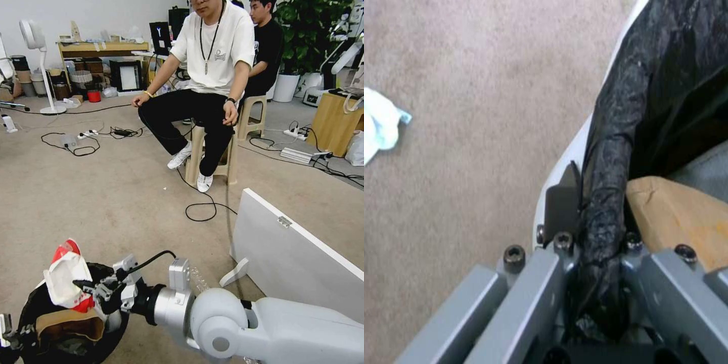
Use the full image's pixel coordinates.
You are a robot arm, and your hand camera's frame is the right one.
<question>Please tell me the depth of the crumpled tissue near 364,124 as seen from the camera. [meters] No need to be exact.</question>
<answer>The depth is 0.44 m.</answer>
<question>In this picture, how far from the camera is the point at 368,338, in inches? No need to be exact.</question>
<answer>Roughly 14 in.</answer>
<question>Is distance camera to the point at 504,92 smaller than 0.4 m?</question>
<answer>no</answer>
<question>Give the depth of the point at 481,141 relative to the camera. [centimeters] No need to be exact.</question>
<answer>Its depth is about 49 cm.</answer>
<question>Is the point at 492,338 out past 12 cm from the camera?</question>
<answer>no</answer>
